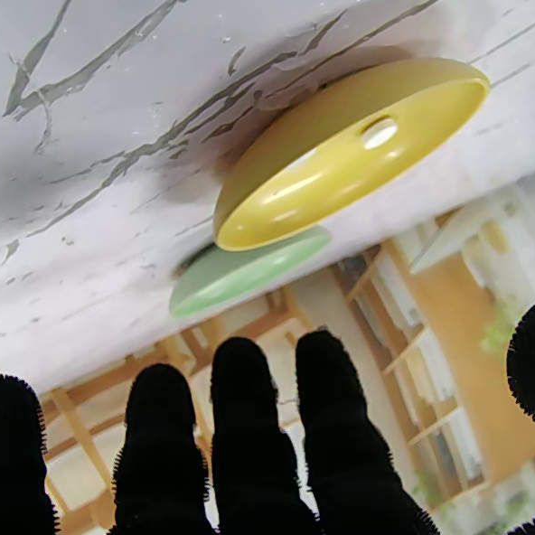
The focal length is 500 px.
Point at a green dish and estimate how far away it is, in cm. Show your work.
Position in the image: (226, 274)
Opposite edges: (172, 294), (327, 230)
Size in the image = sqrt((327 - 172)^2 + (294 - 230)^2) = 168 px
Real size ≈ 8.4 cm
Distance = focal length * real size / size in the image = 500 * 8.4 / 168 = 25.0 cm
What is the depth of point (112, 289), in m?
0.230
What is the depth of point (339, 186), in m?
0.203
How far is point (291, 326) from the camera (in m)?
0.629
